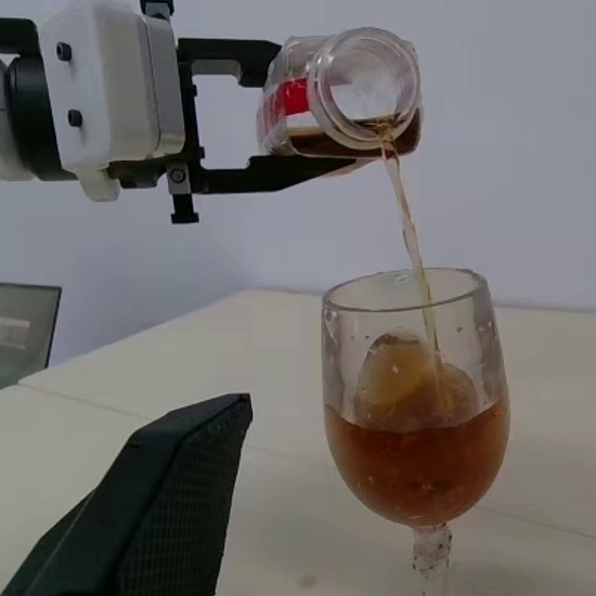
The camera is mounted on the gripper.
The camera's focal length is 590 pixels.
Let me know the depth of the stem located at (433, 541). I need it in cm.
25.3

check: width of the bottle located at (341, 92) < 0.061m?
Yes.

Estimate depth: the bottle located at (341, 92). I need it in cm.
19.8

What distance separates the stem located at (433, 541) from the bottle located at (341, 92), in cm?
18.2

